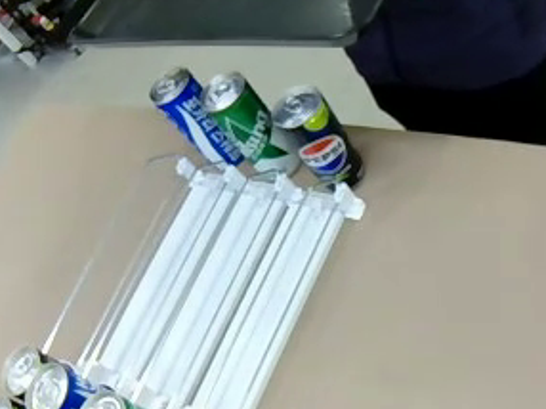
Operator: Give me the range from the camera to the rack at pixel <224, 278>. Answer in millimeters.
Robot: Around 718 mm
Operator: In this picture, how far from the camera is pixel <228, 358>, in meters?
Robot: Around 0.661 m
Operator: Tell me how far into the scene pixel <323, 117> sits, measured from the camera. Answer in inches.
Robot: Around 25.2 in
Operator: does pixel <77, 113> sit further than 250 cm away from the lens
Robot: No
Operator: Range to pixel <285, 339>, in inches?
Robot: Around 25.5 in
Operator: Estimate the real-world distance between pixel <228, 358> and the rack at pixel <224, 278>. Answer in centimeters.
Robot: Around 9.2 cm
